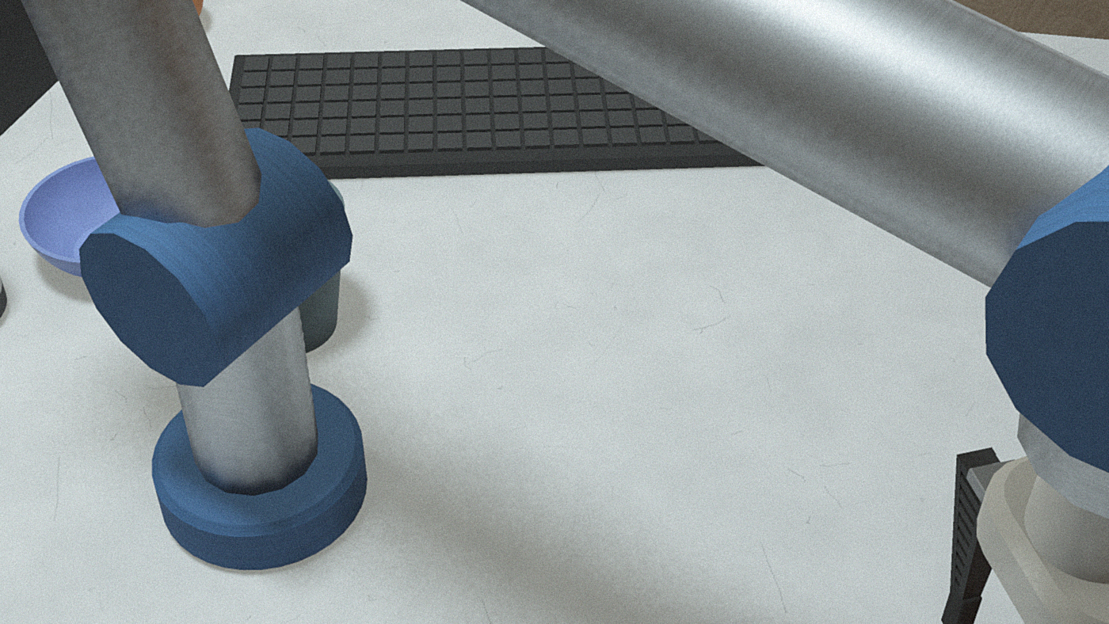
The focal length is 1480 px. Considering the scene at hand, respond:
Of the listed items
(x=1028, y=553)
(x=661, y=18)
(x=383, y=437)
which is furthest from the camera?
(x=383, y=437)

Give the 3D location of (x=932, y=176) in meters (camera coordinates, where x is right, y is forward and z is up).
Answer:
(0.096, 0.374, 0.034)

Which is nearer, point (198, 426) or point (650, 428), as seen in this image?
point (198, 426)

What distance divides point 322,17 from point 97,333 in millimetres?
349

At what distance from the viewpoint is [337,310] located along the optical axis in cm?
85.5

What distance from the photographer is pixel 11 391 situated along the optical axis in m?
0.821

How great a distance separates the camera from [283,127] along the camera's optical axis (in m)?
0.972

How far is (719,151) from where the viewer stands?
3.160 ft

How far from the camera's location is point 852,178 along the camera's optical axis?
1.272 feet

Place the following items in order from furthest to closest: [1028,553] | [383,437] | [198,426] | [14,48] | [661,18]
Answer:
[14,48] > [383,437] > [198,426] > [1028,553] > [661,18]

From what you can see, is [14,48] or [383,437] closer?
[383,437]

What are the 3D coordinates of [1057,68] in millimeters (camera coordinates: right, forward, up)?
(127, 373, 62)

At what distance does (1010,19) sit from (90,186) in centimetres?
78.8

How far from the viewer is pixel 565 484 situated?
0.777 m

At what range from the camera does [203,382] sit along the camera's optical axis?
25.17 inches

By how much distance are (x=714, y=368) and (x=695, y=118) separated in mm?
440

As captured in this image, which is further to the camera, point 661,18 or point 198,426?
point 198,426

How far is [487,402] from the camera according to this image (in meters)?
0.819

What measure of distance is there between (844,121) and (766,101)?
22mm

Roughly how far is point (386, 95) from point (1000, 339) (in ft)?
2.240

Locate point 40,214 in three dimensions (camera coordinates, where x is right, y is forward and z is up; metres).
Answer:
(-0.311, 0.892, 0.059)

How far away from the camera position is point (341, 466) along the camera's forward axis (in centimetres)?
73.9

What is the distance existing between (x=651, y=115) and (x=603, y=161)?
53 mm
